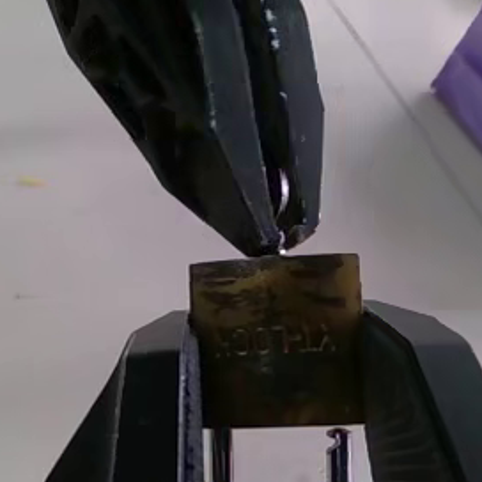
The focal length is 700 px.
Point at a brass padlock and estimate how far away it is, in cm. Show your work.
Location: (277, 319)
Endpoints: (274, 258), (280, 426)
Size in pixels = √((280 - 274)² + (426 - 258)²) = 168 px
Real size ≈ 2.3 cm
Distance from the camera = focal length · real size / size in pixels = 700 · 2.3 / 168 = 9.6 cm
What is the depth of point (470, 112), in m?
0.311
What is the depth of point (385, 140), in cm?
30.7
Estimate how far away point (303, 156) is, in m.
0.103
